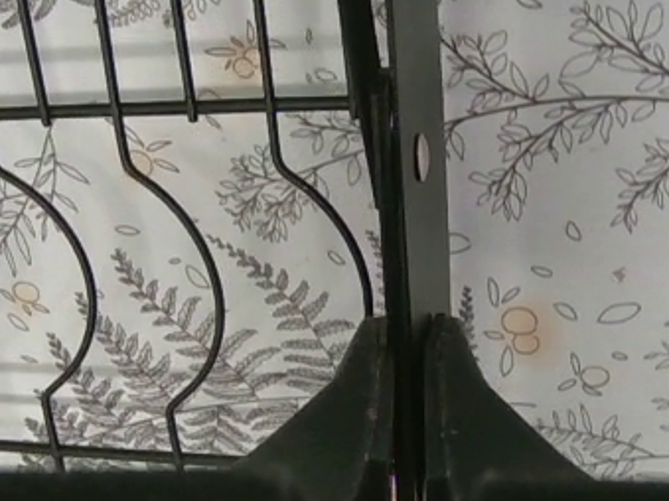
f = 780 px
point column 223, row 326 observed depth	0.22m
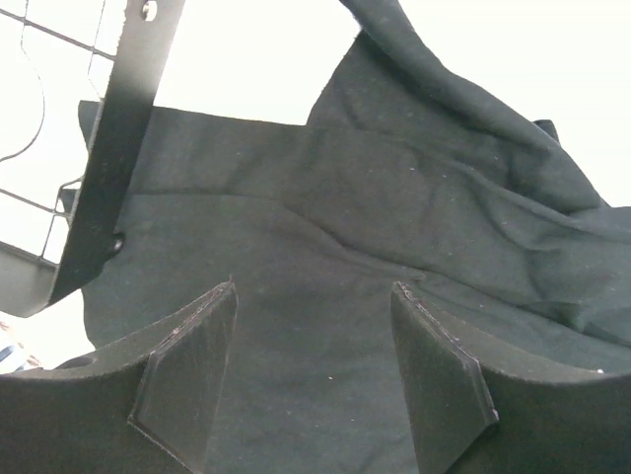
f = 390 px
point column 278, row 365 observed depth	0.25m
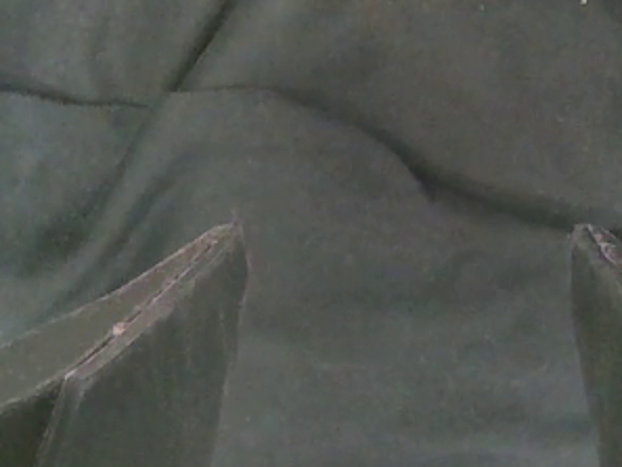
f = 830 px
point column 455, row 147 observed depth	0.20m
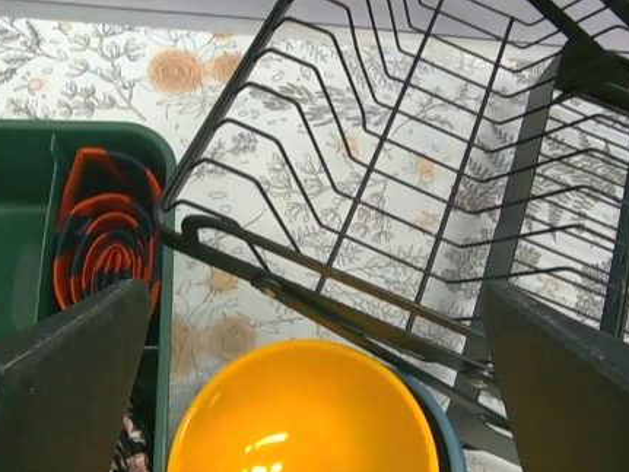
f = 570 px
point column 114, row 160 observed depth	0.30m
